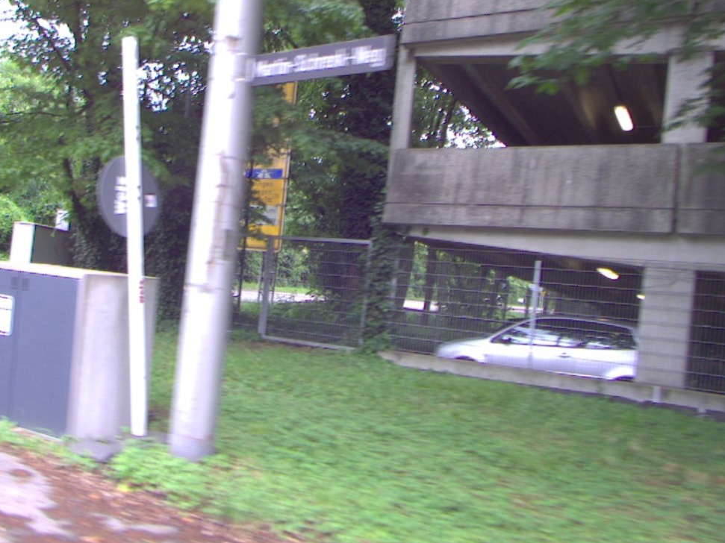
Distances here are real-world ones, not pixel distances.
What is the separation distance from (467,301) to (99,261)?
7.75 meters

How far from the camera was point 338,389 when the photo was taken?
8.61m

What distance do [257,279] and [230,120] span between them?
8.19 metres

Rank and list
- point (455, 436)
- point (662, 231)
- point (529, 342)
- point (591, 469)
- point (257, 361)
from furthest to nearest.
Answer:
point (529, 342) > point (662, 231) > point (257, 361) > point (455, 436) > point (591, 469)

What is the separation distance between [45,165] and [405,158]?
5.84m

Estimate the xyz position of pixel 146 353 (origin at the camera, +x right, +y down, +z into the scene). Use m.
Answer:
(-1.72, 0.63, 5.69)

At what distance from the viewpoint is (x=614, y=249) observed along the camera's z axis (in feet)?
35.8

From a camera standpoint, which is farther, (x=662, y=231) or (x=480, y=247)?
(x=480, y=247)

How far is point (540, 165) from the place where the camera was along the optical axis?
37.1 feet

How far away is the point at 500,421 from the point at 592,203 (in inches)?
179

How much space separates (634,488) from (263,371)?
186 inches

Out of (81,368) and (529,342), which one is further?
(529,342)

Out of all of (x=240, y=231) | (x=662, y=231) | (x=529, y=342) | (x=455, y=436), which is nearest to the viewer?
(x=240, y=231)

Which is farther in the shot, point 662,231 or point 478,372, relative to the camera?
point 478,372

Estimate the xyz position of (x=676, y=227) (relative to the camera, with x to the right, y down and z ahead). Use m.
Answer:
(4.16, -0.55, 10.61)

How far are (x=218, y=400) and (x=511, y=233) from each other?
7.37 m

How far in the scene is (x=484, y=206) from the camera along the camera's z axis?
37.9 ft

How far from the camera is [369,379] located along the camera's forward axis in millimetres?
9456

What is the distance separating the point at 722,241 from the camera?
10407 millimetres

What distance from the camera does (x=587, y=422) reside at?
782 centimetres

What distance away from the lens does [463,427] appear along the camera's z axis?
6.96m

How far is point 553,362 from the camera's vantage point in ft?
38.9

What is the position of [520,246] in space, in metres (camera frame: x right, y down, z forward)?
(2.31, -0.35, 11.44)
